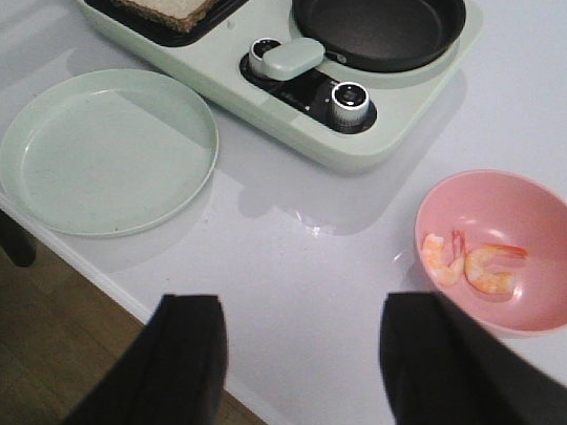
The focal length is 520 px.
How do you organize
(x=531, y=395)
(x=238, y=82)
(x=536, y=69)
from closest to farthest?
(x=531, y=395), (x=238, y=82), (x=536, y=69)

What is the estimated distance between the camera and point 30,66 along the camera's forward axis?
20.76 inches

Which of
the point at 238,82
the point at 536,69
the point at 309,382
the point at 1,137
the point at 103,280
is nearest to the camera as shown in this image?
the point at 309,382

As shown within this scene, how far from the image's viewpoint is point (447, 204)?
1.353 feet

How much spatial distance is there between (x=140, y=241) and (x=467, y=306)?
266 millimetres

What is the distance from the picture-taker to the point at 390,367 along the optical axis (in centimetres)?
10.5

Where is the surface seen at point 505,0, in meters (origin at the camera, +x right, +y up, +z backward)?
(0.267, 0.255, -0.612)

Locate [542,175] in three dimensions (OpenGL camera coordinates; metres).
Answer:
(0.242, 0.034, -0.481)

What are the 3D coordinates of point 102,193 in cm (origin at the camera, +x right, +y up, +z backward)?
(-15.5, 1.6, -44.6)

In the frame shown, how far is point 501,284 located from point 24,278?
3.719 ft

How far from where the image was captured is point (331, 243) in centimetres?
43.8

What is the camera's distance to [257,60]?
0.432 metres

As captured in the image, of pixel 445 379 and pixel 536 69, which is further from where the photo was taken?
pixel 536 69

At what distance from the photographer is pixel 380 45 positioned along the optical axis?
482 millimetres

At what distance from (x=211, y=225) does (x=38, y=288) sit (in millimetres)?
943

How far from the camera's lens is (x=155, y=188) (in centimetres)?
45.0

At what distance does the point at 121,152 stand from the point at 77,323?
0.837m

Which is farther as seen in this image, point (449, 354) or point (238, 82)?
point (238, 82)

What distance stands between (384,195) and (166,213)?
19.1cm

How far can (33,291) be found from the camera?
1.217 meters

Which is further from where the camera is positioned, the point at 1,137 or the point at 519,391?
the point at 1,137

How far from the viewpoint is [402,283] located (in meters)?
0.422

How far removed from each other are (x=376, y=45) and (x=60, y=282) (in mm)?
1015
